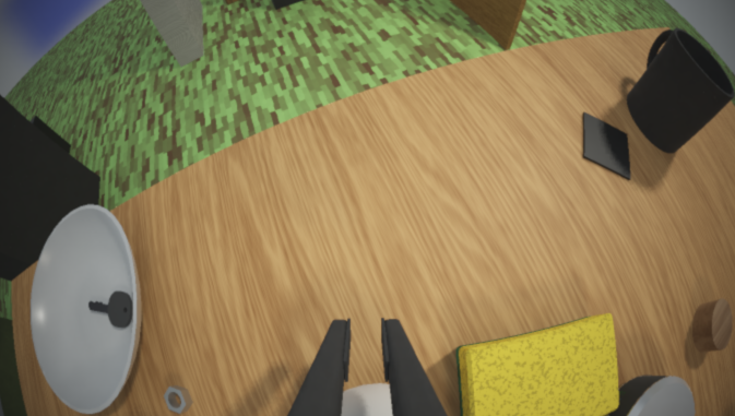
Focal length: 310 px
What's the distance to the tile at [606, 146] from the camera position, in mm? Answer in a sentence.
The distance from the camera to the tile at [606, 146] is 192 mm.
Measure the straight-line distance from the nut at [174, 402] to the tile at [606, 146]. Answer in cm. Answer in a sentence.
A string stretched from the nut at [174, 402] to the tile at [606, 146] would measure 36.5 cm.
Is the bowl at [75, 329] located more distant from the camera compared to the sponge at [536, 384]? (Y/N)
Y
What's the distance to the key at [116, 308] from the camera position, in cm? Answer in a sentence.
From the viewpoint of this photo, the key at [116, 308] is 15.8 cm away.
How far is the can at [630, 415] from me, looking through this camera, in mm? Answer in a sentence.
The distance between the lens and the can at [630, 415] is 96 mm.
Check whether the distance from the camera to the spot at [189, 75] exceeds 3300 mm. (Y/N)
N
